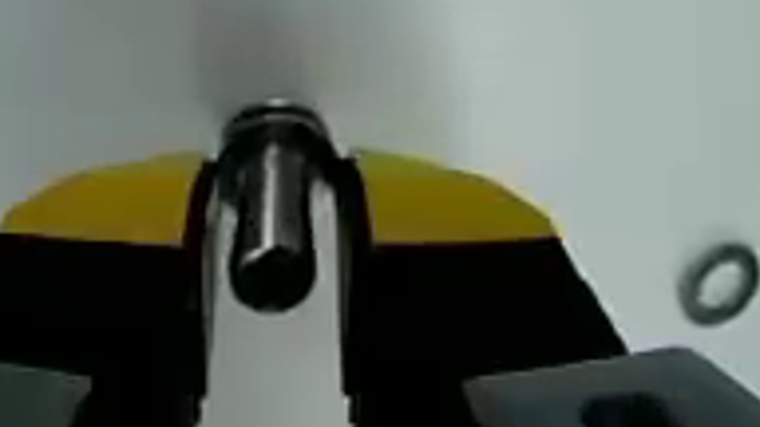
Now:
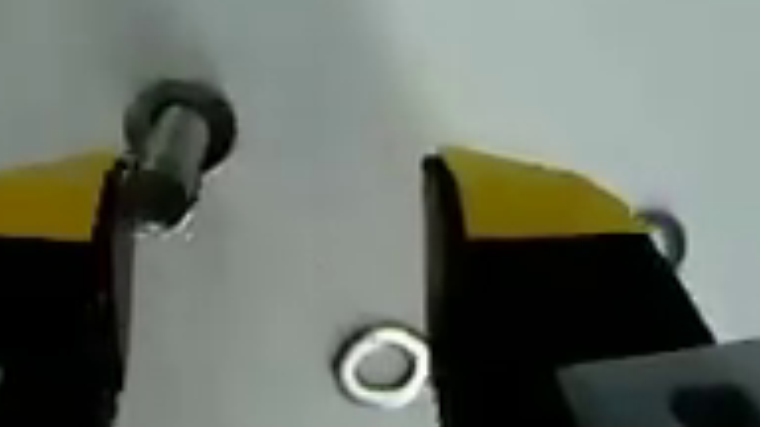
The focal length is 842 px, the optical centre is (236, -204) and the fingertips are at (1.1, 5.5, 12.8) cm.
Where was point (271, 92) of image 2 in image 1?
[350, 98]
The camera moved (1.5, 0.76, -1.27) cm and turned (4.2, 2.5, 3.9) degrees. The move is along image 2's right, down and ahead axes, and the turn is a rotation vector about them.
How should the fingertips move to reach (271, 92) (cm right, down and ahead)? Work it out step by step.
Same point in image 1: (350, 98)
Lens distortion: significant, but it mostly cancels in the depth
Corrected for the turn = (350, 98) rotated by (-4.2, -2.5, -3.9) degrees = (338, 160)
Disparity in y = 160 − 92 = 68 px
Pixels from centre = 160 − (-204) = 364 px
Depth = (focal length × move down − pixels from centre × move ahead) / disparity = (842 × 0.76 − 364 × (-1.27)) / 68 = (639.92 − (-462.28)) / 68 = 1102.2 / 68 = 16.2 cm
Right of the camera ≈ 0.7 cm
Down from the camera ≈ 6.0 cm
From the fingertips = (right, down, depth) − fingertips = (0.7, 6.0, 16.2) − (1.1, 5.5, 12.8) = (-0.4, 0.5, 3.4) cm
Between the fingers? no
